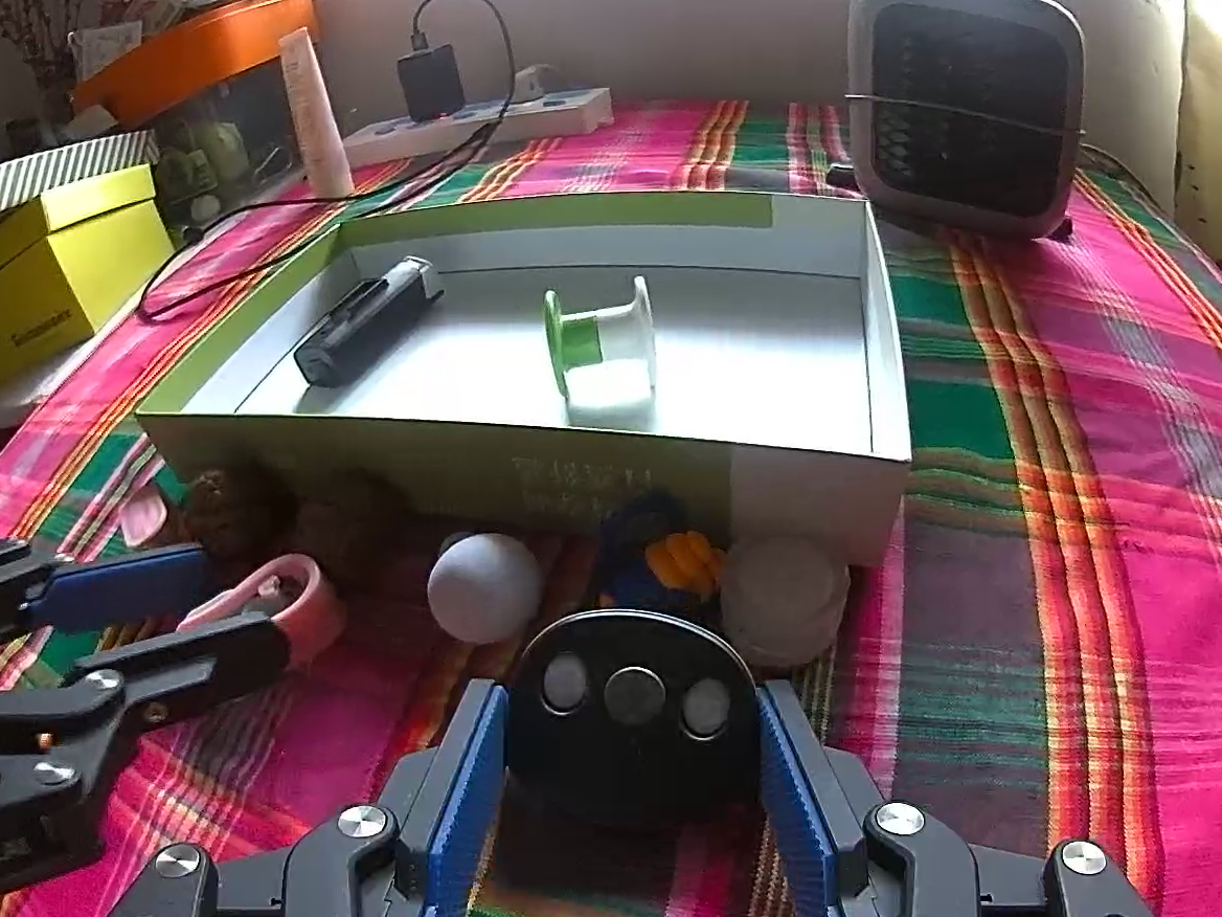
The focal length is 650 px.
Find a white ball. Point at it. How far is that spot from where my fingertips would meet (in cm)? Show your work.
Where the fingertips would meet: pixel (626, 712), depth ≈ 12.9 cm
White ball: pixel (483, 581), depth ≈ 13.3 cm
Forward = object depth − fingertip depth = 13.3 − 12.9 = 0.4 cm
Right of the fingertips ≈ -3.0 cm
Down from the fingertips ≈ -2.7 cm
Distance = √(forward² + right² + down²) = √(0.4² + (-3.0)² + (-2.7)²) = 4.1 cm
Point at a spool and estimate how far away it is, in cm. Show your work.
Location: (624, 331)
Edge pixels: (549, 348), (653, 333)
Size in pixels = √((653 − 549)² + (348 − 333)²) = 105 px
Real size ≈ 3.2 cm
Distance from the camera = focal length × real size ÷ size in pixels = 650 × 3.2 ÷ 105 = 19.8 cm
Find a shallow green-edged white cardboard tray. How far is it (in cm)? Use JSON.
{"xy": [827, 459], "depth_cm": 12.4}
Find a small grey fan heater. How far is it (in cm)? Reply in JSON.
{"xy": [967, 70], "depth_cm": 20.2}
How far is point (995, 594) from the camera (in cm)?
13.7
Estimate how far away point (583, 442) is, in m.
0.14
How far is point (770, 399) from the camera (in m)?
0.19
